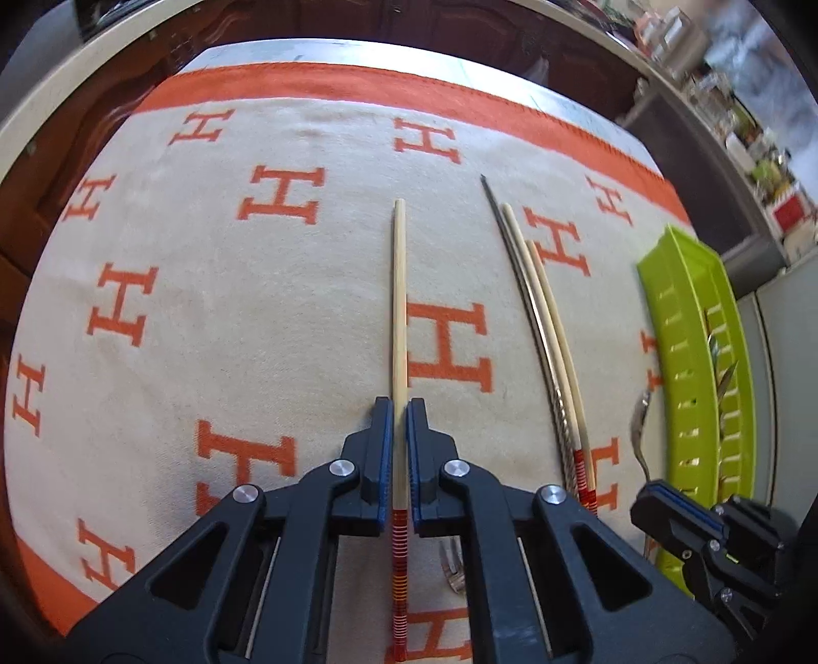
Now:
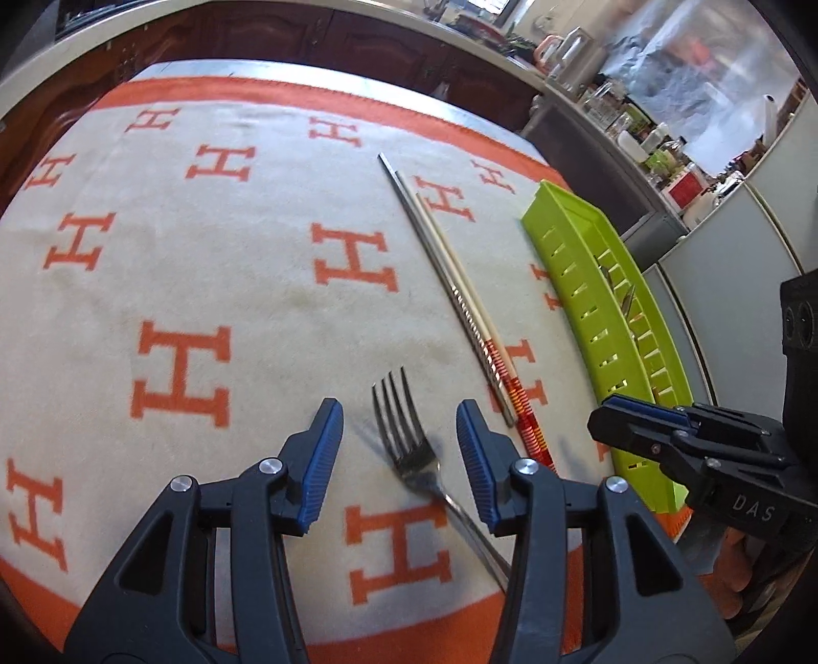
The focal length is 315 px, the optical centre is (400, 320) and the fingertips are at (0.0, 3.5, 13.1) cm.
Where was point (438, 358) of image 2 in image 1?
[521, 472]
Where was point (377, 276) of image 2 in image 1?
[471, 372]
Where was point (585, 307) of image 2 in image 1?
[685, 396]
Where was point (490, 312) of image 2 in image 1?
[587, 411]
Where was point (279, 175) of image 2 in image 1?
[356, 214]
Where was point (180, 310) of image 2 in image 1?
[238, 411]
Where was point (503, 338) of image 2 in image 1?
[594, 439]
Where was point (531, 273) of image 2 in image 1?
[640, 346]
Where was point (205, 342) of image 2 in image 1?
[268, 453]
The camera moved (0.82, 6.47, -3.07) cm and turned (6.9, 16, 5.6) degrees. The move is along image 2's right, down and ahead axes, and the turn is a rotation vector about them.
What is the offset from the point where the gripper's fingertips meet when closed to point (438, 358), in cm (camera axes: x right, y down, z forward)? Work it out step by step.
Same point in image 1: (521, 472)
Lens distortion: too large to triangulate
Estimated depth ~ 16.3 cm
Right of the camera = (x - centre x) * depth / focal length = (438 - 400) * 16.3 / 315 = 2.0 cm
Down from the camera = (y - centre y) * depth / focal length = (358 - 320) * 16.3 / 315 = 2.0 cm
From the fingertips = (right, down, depth) - fingertips = (2.0, 2.0, 16.3) - (0.0, 3.5, 13.1) = (2.0, -1.5, 3.2) cm
Between the fingers? no
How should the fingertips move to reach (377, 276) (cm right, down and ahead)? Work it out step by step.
Same point in image 1: (471, 372)
Lens distortion: small
With the camera's turn undone = (471, 372) rotated by (-6.9, -16, -5.6) degrees = (389, 407)
Disparity in y = 407 - 276 = 131 px
Pixels from centre = 407 - 320 = 87 px
Depth = (focal length * move down - pixels from centre * move ahead) / disparity = (315 * 6.47 - 87 * (-3.07)) / 131 = (2038.05 - (-267.09)) / 131 = 2305.14 / 131 = 17.6 cm
Right of the camera = (x - centre x) * depth / focal length = (377 - 400) * 17.6 / 315 = -1.3 cm
Down from the camera = (y - centre y) * depth / focal length = (276 - 320) * 17.6 / 315 = -2.5 cm
From the fingertips = (right, down, depth) - fingertips = (-1.3, -2.5, 17.6) - (0.0, 3.5, 13.1) = (-1.3, -6.0, 4.5) cm
Between the fingers? no
